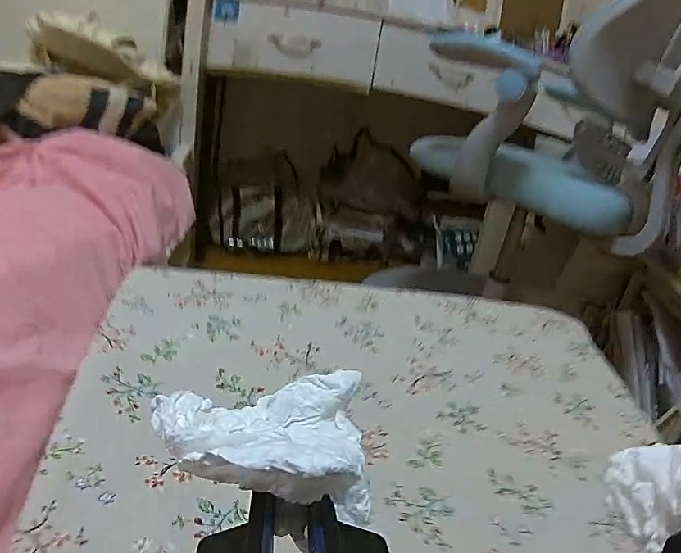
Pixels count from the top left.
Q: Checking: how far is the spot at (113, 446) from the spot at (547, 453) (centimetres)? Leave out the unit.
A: 31.7
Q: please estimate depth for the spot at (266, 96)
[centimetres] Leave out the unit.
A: 165.5
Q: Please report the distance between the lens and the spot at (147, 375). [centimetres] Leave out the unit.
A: 34.4
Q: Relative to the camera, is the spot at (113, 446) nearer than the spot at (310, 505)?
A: Nope
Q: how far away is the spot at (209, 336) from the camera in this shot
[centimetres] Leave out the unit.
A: 40.3
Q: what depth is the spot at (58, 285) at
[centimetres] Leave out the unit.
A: 38.9
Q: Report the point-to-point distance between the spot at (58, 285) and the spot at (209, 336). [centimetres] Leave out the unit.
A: 14.3
